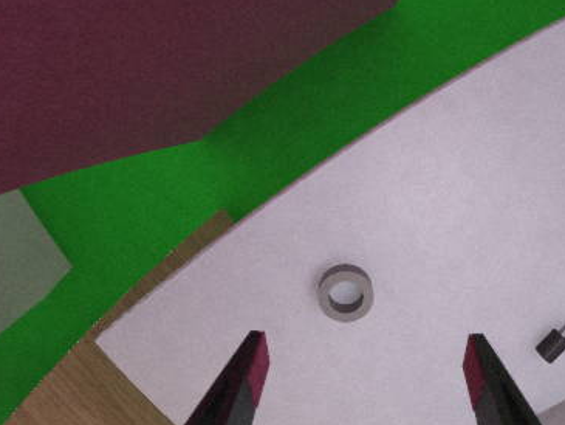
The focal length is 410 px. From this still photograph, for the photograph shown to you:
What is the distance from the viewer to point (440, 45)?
107.4cm

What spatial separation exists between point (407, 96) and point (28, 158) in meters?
1.00

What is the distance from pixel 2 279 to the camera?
1.06 metres

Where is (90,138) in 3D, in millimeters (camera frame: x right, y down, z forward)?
(-278, -111, 542)

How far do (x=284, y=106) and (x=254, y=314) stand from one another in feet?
2.90

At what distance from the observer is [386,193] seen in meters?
0.35

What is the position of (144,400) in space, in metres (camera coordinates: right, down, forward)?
(-0.208, 0.260, 0.522)

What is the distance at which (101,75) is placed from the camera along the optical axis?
399 mm

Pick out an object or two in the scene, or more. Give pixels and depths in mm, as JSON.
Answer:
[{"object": "plug", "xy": [554, 343], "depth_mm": 339}]

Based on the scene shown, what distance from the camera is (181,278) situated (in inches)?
15.48

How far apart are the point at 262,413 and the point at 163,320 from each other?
153 millimetres

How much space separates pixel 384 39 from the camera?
1.09 m

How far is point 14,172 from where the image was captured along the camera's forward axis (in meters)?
0.43

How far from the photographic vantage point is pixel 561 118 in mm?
311
